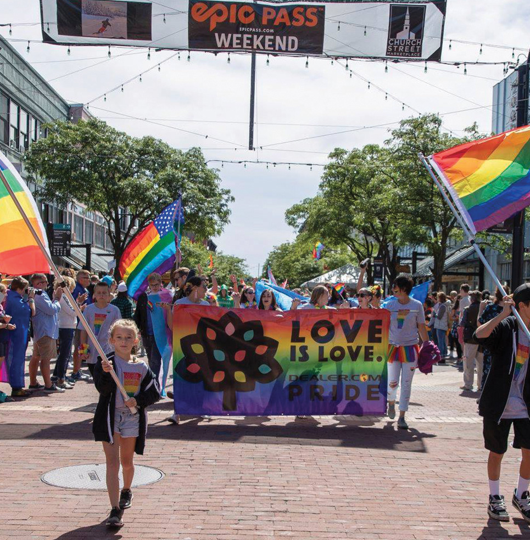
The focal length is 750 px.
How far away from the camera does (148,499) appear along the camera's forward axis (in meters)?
5.89

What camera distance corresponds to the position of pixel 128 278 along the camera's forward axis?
13176 mm

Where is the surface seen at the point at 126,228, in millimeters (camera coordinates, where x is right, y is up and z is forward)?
(-8139, 2469, 44097)

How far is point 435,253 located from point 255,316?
2461cm

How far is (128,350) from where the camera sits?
5.33 meters

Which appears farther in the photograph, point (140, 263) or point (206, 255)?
point (206, 255)

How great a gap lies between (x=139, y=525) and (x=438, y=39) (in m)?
13.2

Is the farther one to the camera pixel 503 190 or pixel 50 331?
pixel 50 331

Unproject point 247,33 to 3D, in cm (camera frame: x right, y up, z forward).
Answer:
(-36, 494, 1569)

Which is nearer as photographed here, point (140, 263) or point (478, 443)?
point (478, 443)

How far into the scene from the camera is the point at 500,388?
5.70 m

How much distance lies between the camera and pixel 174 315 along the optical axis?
9.09 m

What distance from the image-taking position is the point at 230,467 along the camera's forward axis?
6983 millimetres

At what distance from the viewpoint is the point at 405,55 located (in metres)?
15.9

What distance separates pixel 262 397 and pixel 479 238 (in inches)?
1027

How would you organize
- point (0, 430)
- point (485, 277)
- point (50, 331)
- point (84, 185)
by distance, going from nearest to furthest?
point (0, 430)
point (50, 331)
point (84, 185)
point (485, 277)

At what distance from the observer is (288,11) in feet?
51.6

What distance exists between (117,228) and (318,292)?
25411 mm

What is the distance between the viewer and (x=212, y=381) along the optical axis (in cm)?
912

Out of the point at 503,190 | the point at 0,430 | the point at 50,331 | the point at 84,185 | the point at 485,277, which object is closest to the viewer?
the point at 503,190

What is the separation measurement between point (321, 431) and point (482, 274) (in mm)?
23752

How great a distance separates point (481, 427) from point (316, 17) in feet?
32.0

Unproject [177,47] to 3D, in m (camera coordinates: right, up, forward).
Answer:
(-1.85, 4.71, 15.87)
